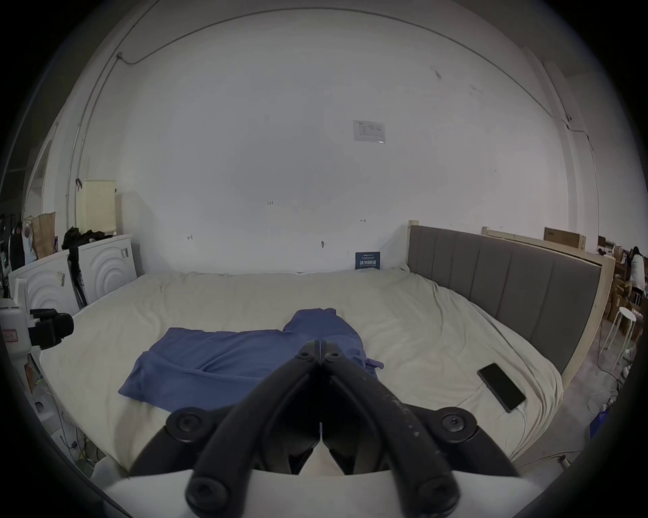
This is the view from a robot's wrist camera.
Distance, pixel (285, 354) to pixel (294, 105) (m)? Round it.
about 1.43 meters

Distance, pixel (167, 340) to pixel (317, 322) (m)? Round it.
about 0.51 meters

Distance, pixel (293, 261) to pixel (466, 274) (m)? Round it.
about 1.00 meters

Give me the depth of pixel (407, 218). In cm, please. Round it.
about 125 centimeters

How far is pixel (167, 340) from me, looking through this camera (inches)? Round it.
about 18 inches

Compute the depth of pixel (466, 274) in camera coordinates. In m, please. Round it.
about 0.64 meters

